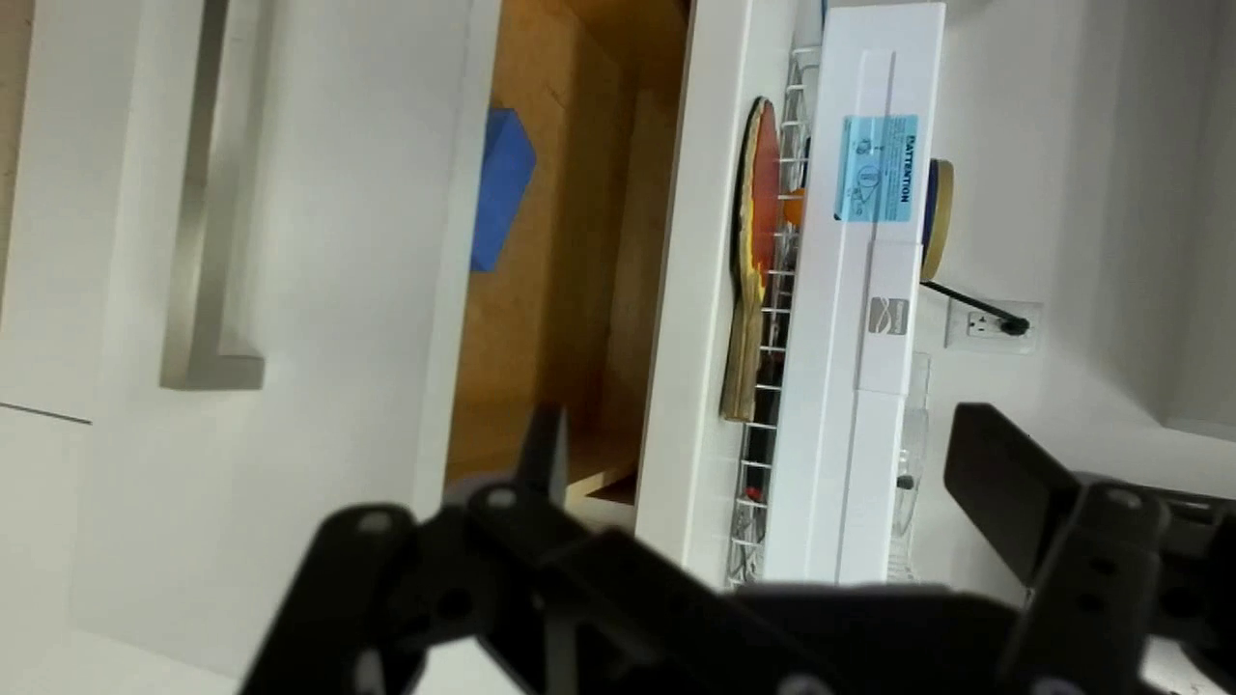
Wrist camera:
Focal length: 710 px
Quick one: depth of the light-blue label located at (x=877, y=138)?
approximately 619 mm
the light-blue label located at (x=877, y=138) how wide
approximately 63 mm
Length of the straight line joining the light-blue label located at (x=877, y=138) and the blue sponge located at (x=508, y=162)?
approximately 337 mm
